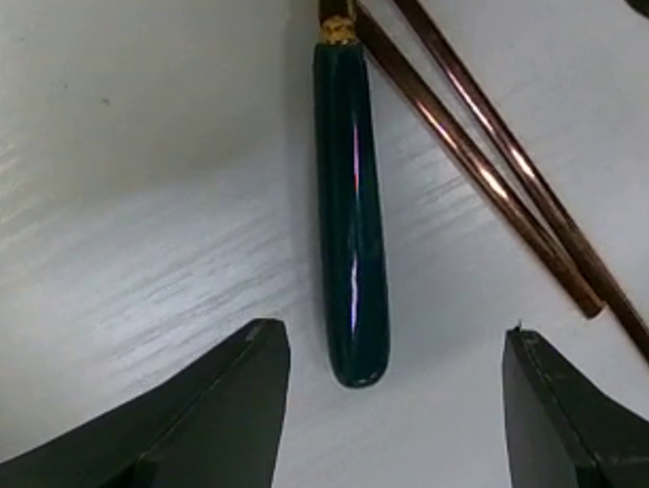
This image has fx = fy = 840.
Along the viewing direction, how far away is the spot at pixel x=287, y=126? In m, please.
0.185 meters

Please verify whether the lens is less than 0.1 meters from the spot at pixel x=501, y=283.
No

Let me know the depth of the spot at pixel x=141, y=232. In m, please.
0.186 meters

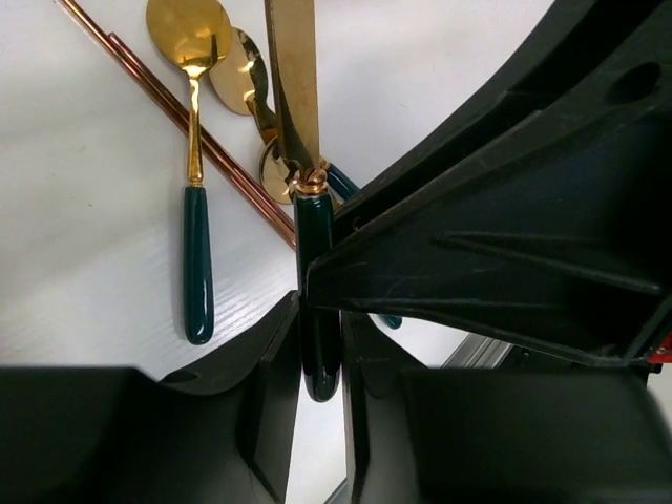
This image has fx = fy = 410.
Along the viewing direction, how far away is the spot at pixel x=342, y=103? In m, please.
0.288 meters

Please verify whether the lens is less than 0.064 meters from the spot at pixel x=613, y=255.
No

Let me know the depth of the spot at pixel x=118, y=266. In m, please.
0.197 meters

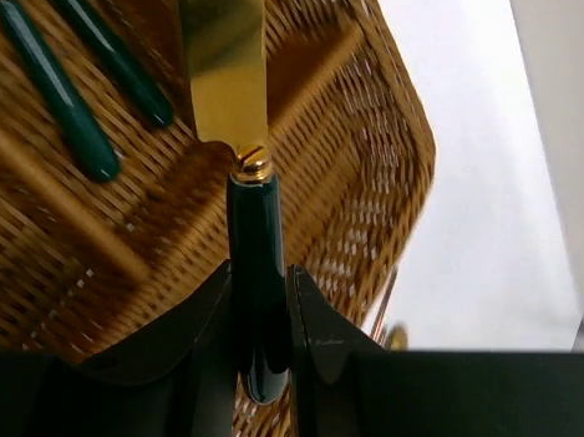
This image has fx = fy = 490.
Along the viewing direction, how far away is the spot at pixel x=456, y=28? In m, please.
0.449 meters

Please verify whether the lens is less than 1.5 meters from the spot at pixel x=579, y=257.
Yes

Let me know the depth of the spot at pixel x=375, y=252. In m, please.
0.303 meters

